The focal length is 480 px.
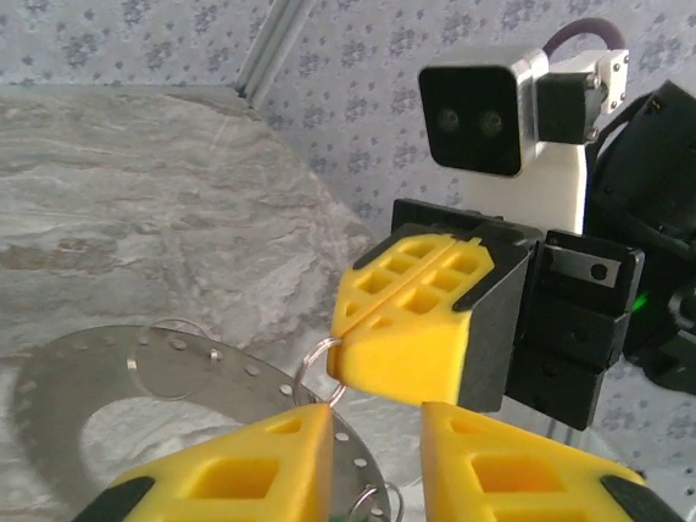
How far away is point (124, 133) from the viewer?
0.585 metres

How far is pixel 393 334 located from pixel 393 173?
2.223 ft

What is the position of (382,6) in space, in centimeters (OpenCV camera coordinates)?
(5.2, -39.0, 71.9)

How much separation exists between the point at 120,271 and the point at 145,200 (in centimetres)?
10.9

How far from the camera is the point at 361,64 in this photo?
764mm

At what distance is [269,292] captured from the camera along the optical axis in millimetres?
542

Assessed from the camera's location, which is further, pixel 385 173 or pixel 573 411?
pixel 385 173

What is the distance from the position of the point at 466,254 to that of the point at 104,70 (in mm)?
648

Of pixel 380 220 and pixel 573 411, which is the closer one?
pixel 573 411

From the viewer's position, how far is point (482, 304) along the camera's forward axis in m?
0.141

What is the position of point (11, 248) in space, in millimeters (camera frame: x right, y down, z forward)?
(-283, -11, 410)

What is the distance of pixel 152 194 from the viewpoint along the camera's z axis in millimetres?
542

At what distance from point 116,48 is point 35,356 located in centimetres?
44.1

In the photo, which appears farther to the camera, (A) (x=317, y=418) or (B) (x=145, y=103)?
(B) (x=145, y=103)

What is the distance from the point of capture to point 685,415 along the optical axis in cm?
65.8

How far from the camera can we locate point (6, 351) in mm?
356

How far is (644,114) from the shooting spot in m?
0.208
